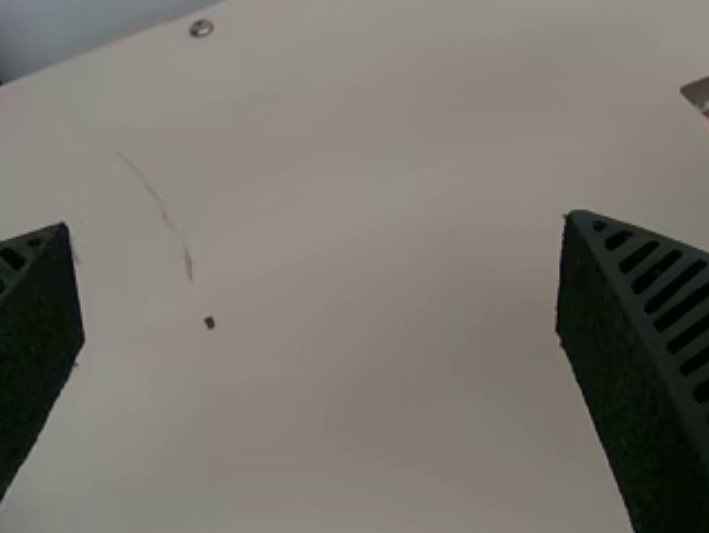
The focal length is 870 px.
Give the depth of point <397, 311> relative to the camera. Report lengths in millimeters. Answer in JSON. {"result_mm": 354}
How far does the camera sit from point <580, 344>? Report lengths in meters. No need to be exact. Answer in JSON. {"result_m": 0.12}
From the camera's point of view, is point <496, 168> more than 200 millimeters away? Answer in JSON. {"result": true}
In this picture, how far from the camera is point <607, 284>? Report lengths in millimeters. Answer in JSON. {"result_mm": 112}
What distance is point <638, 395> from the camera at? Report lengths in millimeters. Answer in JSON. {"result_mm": 102}
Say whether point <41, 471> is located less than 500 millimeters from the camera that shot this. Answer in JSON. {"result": true}
